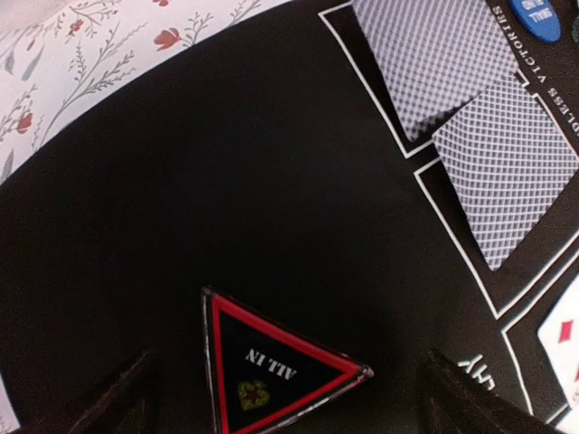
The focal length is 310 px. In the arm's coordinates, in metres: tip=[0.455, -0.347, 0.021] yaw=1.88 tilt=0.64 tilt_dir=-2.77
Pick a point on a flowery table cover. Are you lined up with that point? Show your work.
Flowery table cover: pixel (65, 62)
Where the gripper would land, going straight down: (289, 361)
Gap right in the image ~ -0.141 m
Gap up in the image ~ 0.154 m
Image right, in the arm's axes = (cos(yaw), sin(yaw)) = (cos(1.88), sin(1.88)) = (-0.304, 0.953)
Image up, in the arm's axes = (-sin(yaw), cos(yaw)) = (-0.953, -0.304)
Move = gap right * image right + gap up * image up = -0.141 * (-0.304, 0.953) + 0.154 * (-0.953, -0.304) = (-0.104, -0.181) m
Target = tip + move = (0.455, -0.347) + (-0.104, -0.181) = (0.351, -0.528) m
Length of the move = sqrt((-0.104)**2 + (-0.181)**2) = 0.209 m
Lined up (within 0.02 m)? 0.209 >= 0.02, so no
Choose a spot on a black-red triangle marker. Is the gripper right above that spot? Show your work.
Black-red triangle marker: pixel (270, 375)
Where the gripper would land, going straight down: (289, 361)
Gap right in the image ~ -0.007 m
Gap up in the image ~ -0.005 m
Image right, in the arm's axes = (cos(yaw), sin(yaw)) = (cos(1.88), sin(1.88)) = (-0.304, 0.953)
Image up, in the arm's axes = (-sin(yaw), cos(yaw)) = (-0.953, -0.304)
Move = gap right * image right + gap up * image up = -0.007 * (-0.304, 0.953) + (-0.005) * (-0.953, -0.304) = (0.007, -0.005) m
Target = tip + move = (0.455, -0.347) + (0.007, -0.005) = (0.462, -0.352) m
Length of the move = sqrt(0.007**2 + (-0.005)**2) = 0.009 m
Lined up (within 0.02 m)? 0.009 < 0.02, so yes
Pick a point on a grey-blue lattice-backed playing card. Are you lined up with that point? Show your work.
Grey-blue lattice-backed playing card: pixel (507, 158)
Where the gripper would land, going straight down: (289, 361)
Gap right in the image ~ 0.098 m
Gap up in the image ~ 0.078 m
Image right, in the arm's axes = (cos(yaw), sin(yaw)) = (cos(1.88), sin(1.88)) = (-0.304, 0.953)
Image up, in the arm's axes = (-sin(yaw), cos(yaw)) = (-0.953, -0.304)
Move = gap right * image right + gap up * image up = 0.098 * (-0.304, 0.953) + 0.078 * (-0.953, -0.304) = (-0.104, 0.070) m
Target = tip + move = (0.455, -0.347) + (-0.104, 0.070) = (0.351, -0.277) m
Length of the move = sqrt((-0.104)**2 + 0.070**2) = 0.125 m
Lined up (within 0.02 m)? 0.125 >= 0.02, so no
